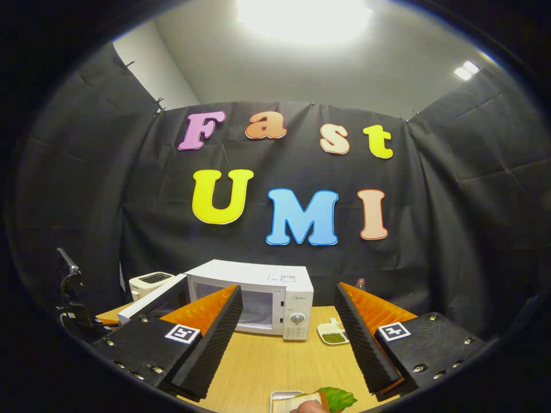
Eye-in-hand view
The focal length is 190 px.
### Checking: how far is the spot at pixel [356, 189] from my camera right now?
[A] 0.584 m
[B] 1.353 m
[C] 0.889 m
[C] 0.889 m

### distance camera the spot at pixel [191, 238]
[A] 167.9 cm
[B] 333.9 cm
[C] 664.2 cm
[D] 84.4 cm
[D] 84.4 cm

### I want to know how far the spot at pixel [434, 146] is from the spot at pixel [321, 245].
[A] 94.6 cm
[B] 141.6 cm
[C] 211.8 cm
[A] 94.6 cm

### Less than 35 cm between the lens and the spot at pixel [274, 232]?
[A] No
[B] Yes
[A] No

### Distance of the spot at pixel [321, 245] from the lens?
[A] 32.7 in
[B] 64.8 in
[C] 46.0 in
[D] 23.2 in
[A] 32.7 in

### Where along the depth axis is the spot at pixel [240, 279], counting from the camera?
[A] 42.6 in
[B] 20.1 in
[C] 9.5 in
[B] 20.1 in

